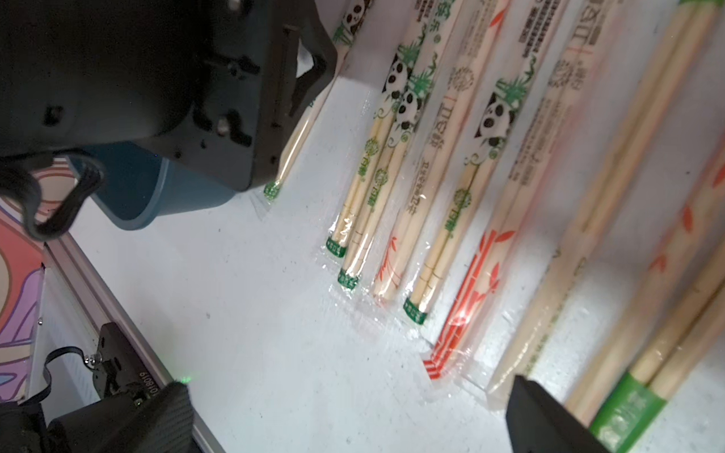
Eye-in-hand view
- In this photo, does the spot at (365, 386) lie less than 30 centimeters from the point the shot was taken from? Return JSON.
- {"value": true}
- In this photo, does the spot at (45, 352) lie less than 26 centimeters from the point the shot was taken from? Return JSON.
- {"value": false}
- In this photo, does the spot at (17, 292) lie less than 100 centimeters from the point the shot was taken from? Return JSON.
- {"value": true}
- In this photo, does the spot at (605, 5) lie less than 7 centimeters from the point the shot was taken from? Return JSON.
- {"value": false}
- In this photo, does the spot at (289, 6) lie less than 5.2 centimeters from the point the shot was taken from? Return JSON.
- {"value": false}
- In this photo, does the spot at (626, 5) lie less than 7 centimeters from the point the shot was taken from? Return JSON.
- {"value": false}
